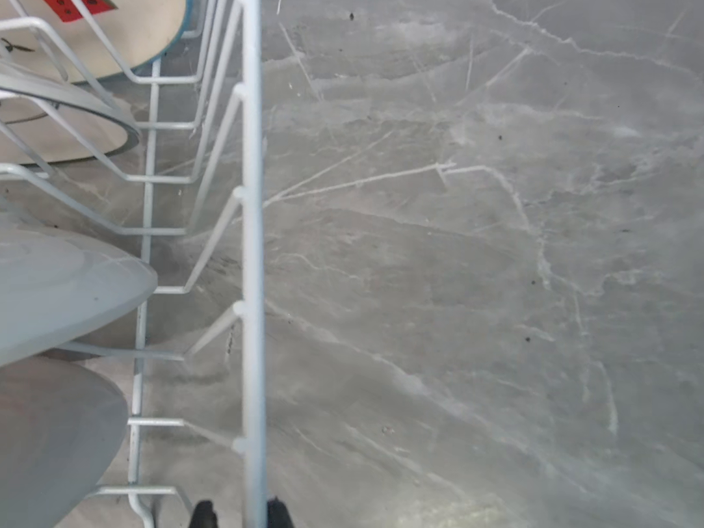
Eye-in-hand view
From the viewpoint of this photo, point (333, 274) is 213 millimeters away.
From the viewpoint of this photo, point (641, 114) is 253 millimeters away.
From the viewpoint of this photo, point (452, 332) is 213 millimeters away.
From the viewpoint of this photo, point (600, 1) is 268 millimeters away.
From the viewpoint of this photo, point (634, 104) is 253 millimeters away.
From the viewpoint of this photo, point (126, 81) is 224 millimeters away.
